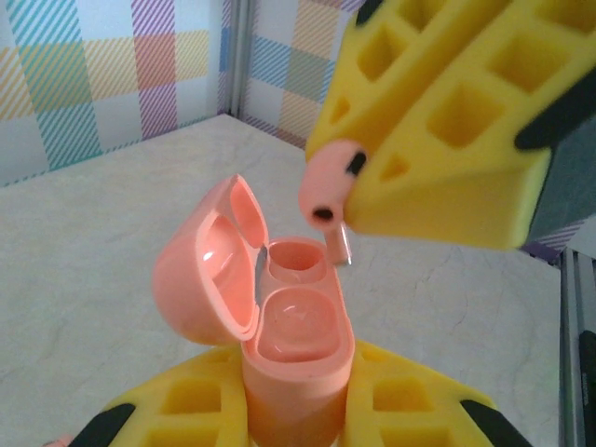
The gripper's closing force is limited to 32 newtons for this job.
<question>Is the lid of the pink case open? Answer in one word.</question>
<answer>Yes</answer>
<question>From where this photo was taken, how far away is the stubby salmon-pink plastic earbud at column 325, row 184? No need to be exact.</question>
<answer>Maybe 8 cm.</answer>
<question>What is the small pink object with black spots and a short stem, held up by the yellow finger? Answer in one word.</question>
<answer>Earbud</answer>
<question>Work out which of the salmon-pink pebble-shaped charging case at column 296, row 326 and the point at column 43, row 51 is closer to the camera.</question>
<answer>The salmon-pink pebble-shaped charging case at column 296, row 326 is closer to the camera.</answer>
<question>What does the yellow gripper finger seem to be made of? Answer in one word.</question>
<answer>Plastic</answer>
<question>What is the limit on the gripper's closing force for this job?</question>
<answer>The closing force is limited to 32 newtons.</answer>
